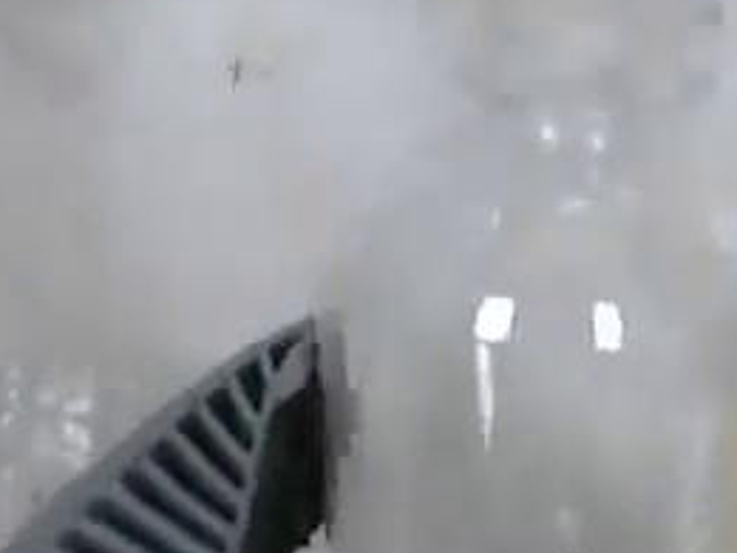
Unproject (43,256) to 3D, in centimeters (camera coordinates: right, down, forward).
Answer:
(-3.8, -0.2, 15.3)

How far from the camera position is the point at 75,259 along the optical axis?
152 mm

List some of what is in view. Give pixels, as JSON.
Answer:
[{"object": "capless clear bottle", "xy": [545, 245]}]

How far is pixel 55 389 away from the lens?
0.16 metres

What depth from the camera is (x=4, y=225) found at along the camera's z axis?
15.3cm

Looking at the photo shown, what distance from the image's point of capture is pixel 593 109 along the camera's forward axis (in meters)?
0.12

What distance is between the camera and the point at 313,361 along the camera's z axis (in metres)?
0.13

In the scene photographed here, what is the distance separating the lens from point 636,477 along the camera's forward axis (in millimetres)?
115

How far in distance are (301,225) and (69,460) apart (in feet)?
0.14

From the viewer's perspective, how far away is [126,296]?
0.15 meters

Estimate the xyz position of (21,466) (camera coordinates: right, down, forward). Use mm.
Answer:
(-42, 23, 163)

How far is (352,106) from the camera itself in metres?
0.14

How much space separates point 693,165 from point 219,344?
0.06 m

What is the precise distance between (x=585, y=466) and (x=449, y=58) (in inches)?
1.71
